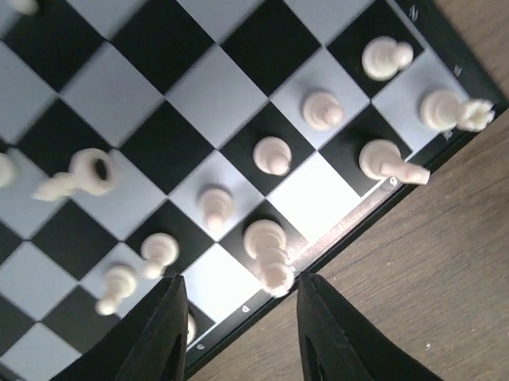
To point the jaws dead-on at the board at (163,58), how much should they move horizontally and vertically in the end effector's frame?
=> Left 33mm / up 50mm
